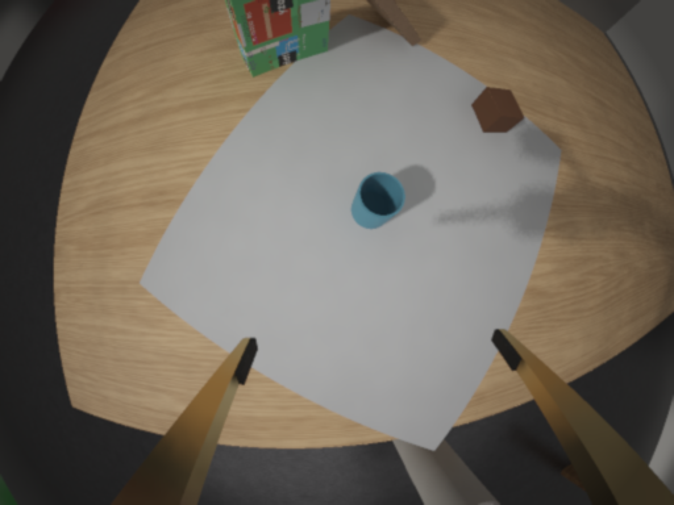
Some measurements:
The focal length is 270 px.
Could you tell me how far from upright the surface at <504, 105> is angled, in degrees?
89°
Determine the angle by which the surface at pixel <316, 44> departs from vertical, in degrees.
0°
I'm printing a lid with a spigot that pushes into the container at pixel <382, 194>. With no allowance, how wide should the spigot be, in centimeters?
3.3 cm
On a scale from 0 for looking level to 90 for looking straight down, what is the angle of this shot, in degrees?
83°
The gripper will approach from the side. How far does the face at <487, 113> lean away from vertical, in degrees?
0°
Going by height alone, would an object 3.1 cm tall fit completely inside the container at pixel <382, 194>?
yes
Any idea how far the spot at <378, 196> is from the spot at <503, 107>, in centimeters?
17.8 cm
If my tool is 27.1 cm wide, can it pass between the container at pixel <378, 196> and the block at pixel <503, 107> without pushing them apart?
no
